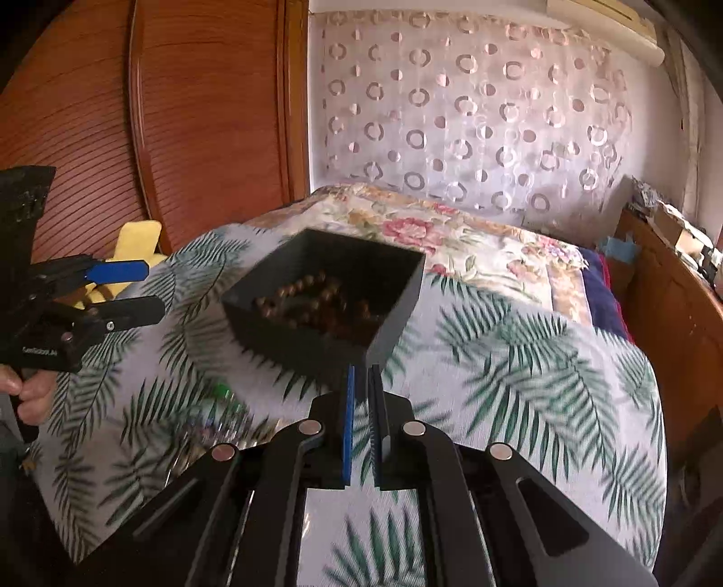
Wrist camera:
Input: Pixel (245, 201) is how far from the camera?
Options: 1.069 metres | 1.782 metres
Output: 1.069 metres
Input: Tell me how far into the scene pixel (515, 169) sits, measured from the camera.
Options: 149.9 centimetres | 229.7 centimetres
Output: 149.9 centimetres
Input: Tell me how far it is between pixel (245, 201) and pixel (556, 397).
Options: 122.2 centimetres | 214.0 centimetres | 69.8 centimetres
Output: 122.2 centimetres
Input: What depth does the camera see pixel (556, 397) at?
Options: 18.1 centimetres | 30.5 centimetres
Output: 18.1 centimetres
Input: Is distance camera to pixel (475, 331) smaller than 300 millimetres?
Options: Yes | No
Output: Yes
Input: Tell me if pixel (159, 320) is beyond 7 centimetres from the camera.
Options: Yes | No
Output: Yes
